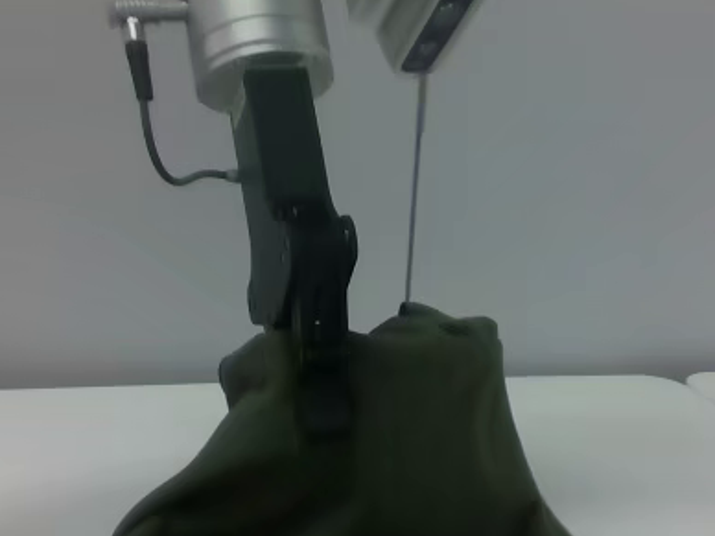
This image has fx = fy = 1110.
Query: Do you think the spot at pixel [612, 474] or the spot at pixel [341, 26] is closer to the camera?
Result: The spot at pixel [612, 474].
Query: How far back from the lens is the spot at pixel [632, 347]? A rough figure will do.
Result: 87cm.
Query: Which has the larger depth value, the spot at pixel [612, 258] or the spot at pixel [647, 535]?
Result: The spot at pixel [612, 258].
Query: Give me the range from the camera to the spot at pixel [166, 315]. A rough figure will do.
Result: 78cm.
Query: How far off is the spot at pixel [557, 2] from whoever took this picture? A rough figure will do.
Result: 79cm.
Query: Estimate the distance that separates the spot at pixel [612, 474] and the spot at pixel [341, 26]. A rough figure will do.
Result: 34cm.
